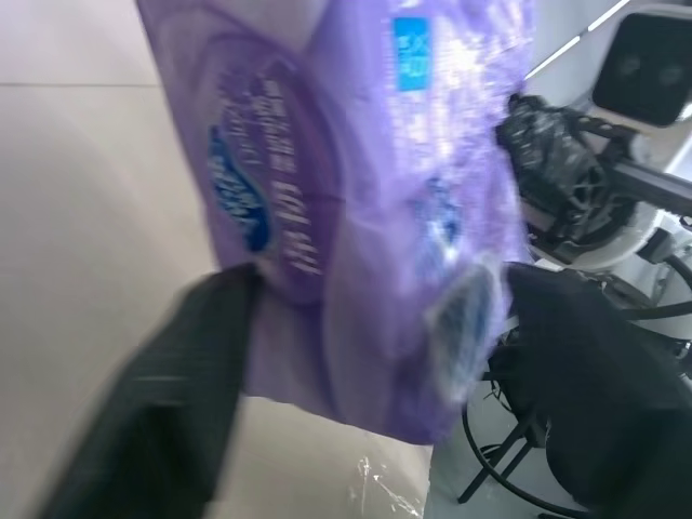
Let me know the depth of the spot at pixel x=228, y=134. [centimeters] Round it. I'd say 8 cm.
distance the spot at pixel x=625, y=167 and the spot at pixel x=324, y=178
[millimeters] Around 114 mm.
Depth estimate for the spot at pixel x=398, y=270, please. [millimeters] 75 mm, roughly.
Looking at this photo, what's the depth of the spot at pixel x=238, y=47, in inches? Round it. Estimated at 3 in.
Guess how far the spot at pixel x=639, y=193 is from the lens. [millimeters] 134 mm or so.
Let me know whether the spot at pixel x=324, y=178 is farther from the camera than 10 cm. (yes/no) No
